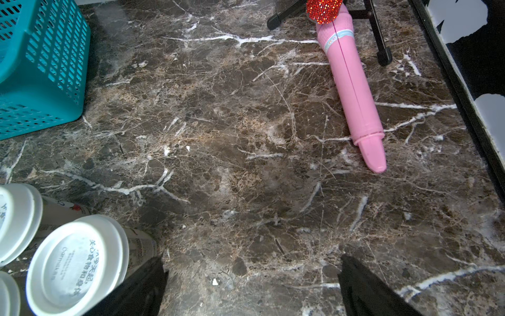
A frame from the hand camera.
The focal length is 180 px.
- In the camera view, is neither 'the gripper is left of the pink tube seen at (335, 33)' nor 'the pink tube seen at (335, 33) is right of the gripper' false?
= yes
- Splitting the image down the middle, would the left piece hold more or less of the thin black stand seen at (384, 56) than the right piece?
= less
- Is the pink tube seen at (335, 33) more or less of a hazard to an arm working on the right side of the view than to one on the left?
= more
